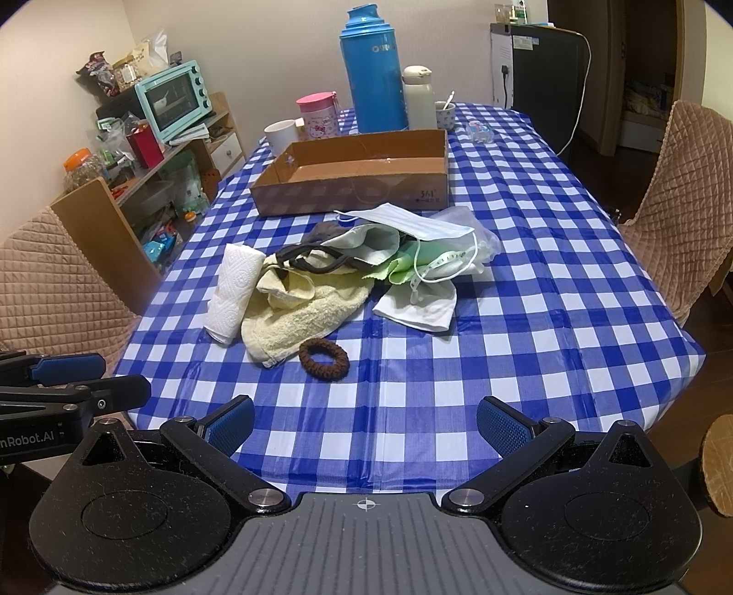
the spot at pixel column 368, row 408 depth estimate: 32.2 centimeters
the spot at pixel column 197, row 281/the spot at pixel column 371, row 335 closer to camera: the spot at pixel column 371, row 335
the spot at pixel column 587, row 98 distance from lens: 209.1 centimeters
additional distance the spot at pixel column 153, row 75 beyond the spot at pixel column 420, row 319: 53.8 centimeters
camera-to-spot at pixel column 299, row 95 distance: 130.0 centimeters
